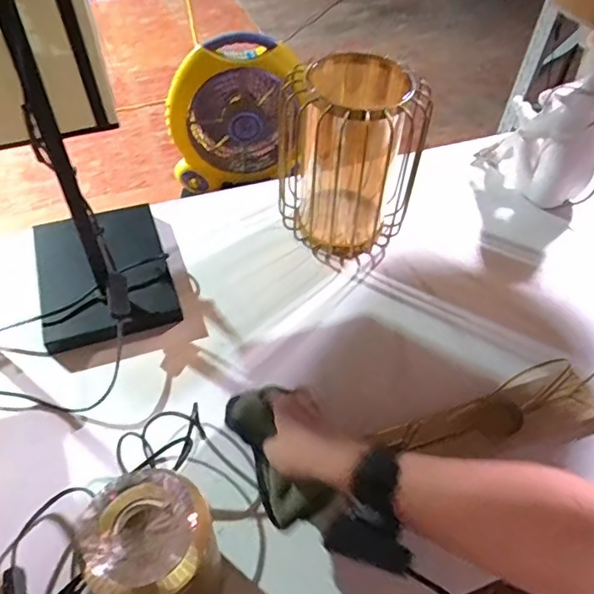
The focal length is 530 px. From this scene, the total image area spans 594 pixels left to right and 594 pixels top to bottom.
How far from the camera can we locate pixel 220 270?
86.0 cm

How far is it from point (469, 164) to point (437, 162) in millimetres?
94

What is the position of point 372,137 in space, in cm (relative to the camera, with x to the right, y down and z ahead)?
(10.2, -21.6, 71.5)

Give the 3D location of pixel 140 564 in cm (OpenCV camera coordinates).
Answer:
(-11.1, 18.9, 37.5)

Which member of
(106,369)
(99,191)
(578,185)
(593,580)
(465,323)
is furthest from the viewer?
(99,191)

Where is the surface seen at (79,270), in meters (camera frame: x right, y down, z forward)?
(-0.313, -0.038, 0.760)

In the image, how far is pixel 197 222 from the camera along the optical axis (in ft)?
3.007

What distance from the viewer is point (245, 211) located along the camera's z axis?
91.1 cm

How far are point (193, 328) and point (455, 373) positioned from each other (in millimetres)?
381

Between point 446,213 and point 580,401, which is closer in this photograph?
point 580,401

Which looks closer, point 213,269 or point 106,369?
point 106,369

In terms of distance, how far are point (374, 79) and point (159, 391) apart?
0.529m

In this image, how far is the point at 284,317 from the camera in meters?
0.848

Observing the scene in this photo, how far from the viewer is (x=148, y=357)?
0.726 metres

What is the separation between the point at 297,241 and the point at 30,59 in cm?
48.5

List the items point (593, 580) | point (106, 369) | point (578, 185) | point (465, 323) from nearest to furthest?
point (593, 580) → point (106, 369) → point (465, 323) → point (578, 185)

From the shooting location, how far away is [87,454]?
0.645 metres

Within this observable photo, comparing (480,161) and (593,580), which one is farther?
(480,161)

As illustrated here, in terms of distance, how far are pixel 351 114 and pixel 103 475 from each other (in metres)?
0.539

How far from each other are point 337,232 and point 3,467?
580mm

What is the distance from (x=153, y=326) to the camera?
738 millimetres

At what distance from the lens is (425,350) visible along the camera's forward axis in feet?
2.547

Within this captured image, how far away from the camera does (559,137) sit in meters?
0.998
